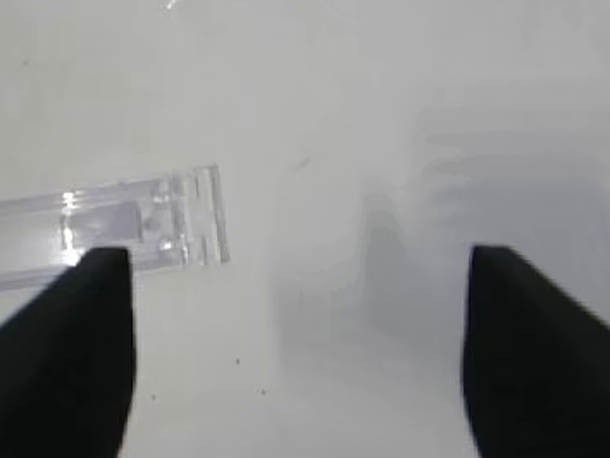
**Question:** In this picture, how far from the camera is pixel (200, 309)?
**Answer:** 32.8 cm

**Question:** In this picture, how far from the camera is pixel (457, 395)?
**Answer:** 32.8 cm

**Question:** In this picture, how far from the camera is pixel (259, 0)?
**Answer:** 33.4 cm

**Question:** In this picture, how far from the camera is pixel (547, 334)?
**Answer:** 9.4 cm

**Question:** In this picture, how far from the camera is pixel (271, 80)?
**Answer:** 33.3 cm

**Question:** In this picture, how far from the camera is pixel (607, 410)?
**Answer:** 7.9 cm

